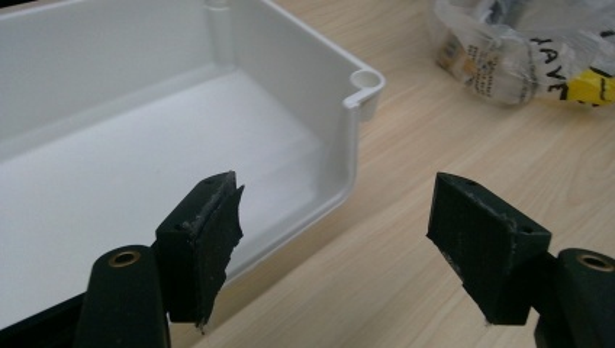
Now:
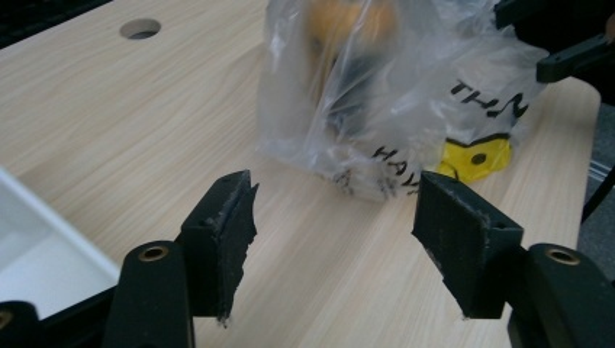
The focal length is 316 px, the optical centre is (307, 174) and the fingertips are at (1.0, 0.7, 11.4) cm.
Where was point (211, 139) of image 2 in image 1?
[361, 42]
